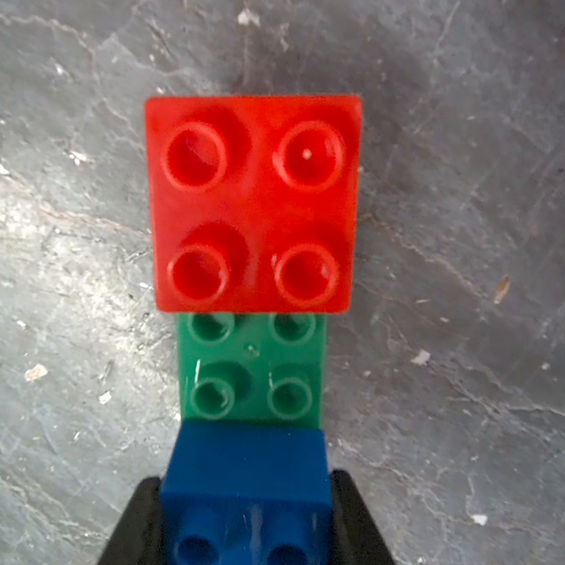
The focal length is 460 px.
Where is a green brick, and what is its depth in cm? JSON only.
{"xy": [247, 357], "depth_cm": 9.5}
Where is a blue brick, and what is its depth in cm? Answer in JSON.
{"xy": [247, 487], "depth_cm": 8.6}
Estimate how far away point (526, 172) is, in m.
0.106
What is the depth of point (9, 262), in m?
0.113
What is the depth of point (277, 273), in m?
0.071
